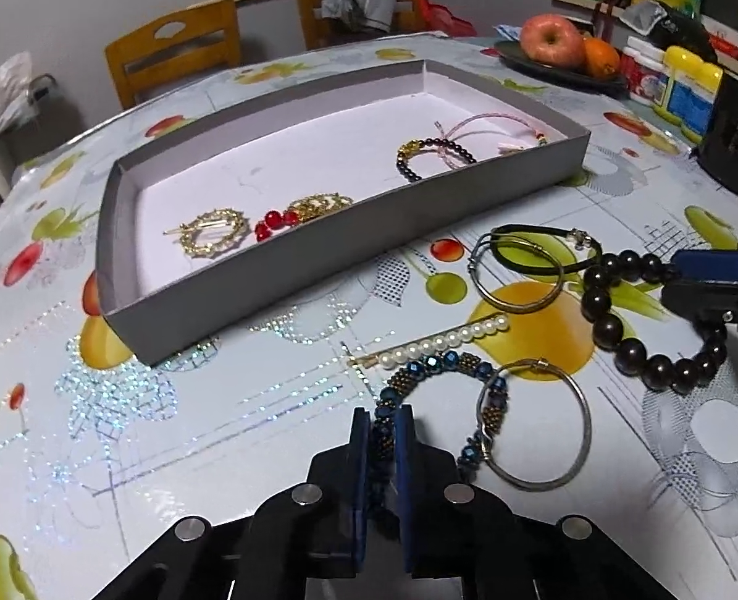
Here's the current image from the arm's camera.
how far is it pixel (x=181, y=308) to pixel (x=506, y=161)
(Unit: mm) Approx. 169mm
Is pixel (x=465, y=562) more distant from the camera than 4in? Nope
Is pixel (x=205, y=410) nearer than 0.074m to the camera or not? Nope
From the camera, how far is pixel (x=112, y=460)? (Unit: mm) Approx. 121mm
